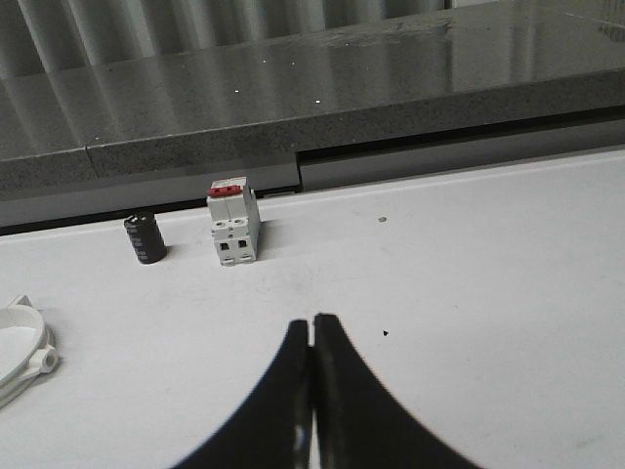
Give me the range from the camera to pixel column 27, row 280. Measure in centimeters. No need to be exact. 50
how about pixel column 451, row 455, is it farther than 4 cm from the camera Yes.
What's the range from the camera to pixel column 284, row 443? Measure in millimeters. 66
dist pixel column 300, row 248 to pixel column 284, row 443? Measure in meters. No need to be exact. 0.41
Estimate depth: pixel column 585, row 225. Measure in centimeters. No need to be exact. 43
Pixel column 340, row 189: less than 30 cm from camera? No.
